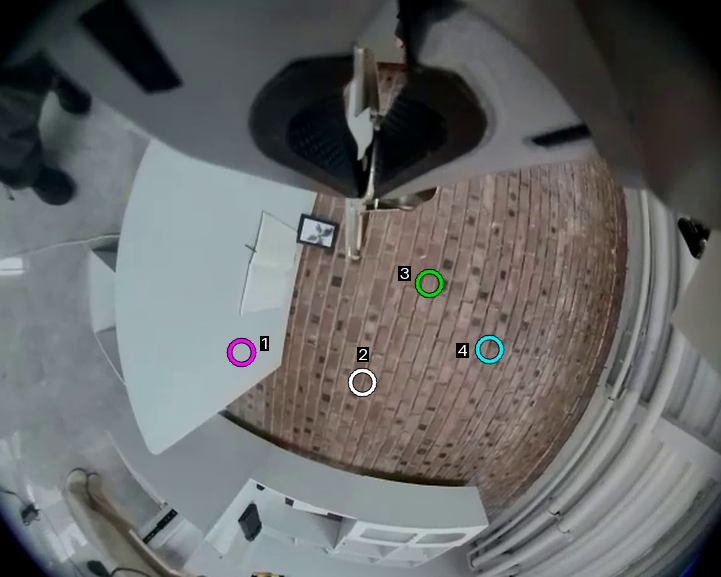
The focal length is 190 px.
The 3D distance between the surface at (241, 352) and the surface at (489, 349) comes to 91.3 cm.
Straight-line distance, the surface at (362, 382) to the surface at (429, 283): 49.6 cm.
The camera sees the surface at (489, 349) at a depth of 66.6 cm.
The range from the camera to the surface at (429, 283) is 69.5 cm.
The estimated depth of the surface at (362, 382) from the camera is 75.2 cm.
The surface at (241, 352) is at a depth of 49.7 cm.
